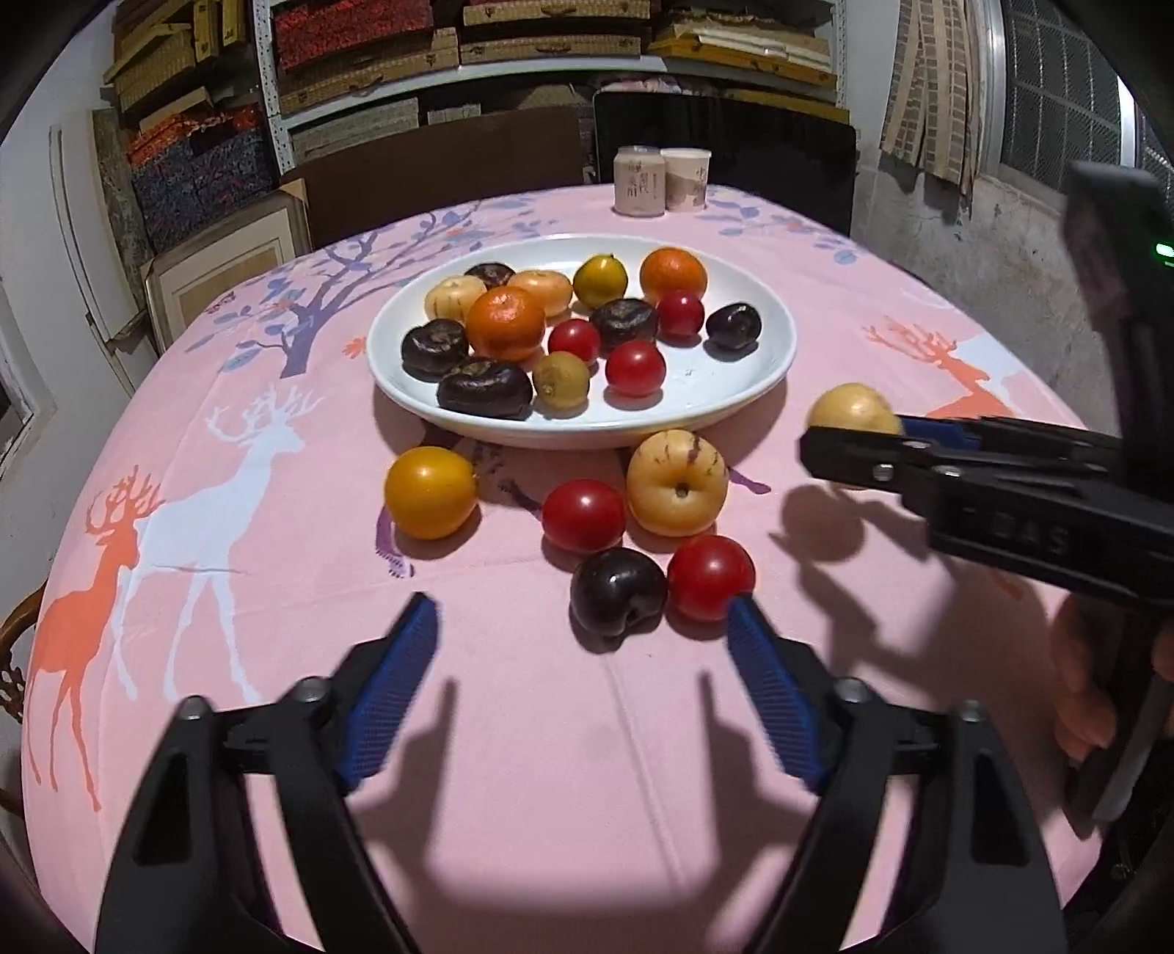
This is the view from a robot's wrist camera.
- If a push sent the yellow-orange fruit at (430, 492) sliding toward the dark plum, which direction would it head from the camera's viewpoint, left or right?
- right
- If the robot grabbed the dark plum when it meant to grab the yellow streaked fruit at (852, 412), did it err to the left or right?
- left
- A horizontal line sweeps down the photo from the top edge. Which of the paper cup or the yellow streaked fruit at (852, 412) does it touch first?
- the paper cup
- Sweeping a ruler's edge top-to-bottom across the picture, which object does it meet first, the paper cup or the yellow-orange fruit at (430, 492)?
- the paper cup
